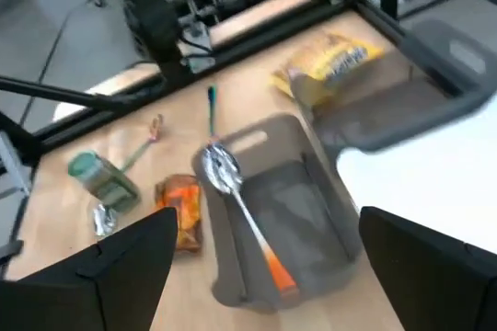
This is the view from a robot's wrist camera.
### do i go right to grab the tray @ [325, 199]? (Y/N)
Y

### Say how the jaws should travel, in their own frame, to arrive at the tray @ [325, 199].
right 9.5 centimetres, down 10.8 centimetres, forward 23.2 centimetres

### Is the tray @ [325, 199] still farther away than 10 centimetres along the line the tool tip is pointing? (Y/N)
Y

